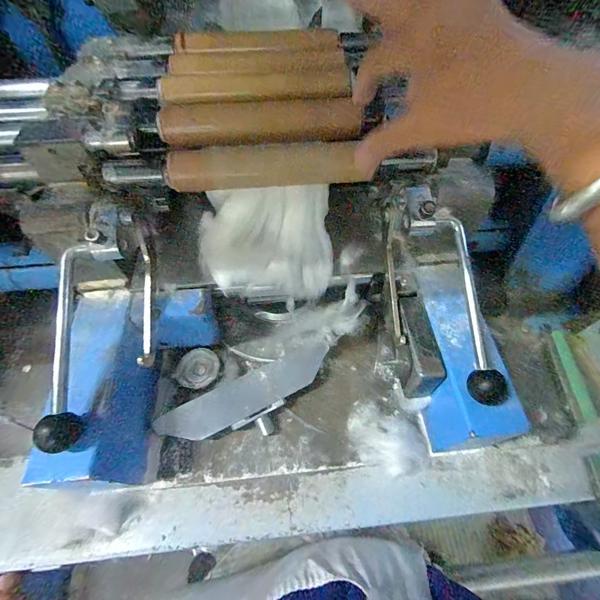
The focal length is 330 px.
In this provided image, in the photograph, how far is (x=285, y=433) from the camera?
1.160ft

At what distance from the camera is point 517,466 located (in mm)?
328

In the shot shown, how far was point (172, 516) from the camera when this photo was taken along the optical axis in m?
0.32

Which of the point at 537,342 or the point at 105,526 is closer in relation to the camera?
the point at 105,526

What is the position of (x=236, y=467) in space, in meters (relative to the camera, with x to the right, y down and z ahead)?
(-0.063, 0.166, 0.339)

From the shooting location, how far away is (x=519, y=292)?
40.9 centimetres

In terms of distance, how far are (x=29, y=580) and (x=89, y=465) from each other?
18.7 centimetres

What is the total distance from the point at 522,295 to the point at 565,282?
0.05 meters

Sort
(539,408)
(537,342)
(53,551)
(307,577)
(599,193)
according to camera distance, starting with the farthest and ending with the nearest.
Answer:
(537,342)
(539,408)
(53,551)
(307,577)
(599,193)

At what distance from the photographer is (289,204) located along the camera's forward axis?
32.6 centimetres

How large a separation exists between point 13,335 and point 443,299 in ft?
1.68

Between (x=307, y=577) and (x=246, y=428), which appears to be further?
(x=246, y=428)

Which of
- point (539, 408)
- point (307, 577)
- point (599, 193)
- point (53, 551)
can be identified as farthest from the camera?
point (539, 408)

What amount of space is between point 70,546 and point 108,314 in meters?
0.21

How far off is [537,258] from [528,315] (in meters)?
0.07

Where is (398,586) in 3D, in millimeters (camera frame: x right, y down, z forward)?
(72, 207, 244)

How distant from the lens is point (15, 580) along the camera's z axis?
328mm

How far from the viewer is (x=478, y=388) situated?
259 mm

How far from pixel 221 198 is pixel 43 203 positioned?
0.498 feet

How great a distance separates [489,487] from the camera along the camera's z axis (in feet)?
1.05

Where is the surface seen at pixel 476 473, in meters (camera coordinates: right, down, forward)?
(0.176, 0.170, 0.327)

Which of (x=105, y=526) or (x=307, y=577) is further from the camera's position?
(x=105, y=526)

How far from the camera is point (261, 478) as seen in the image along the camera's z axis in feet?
1.09
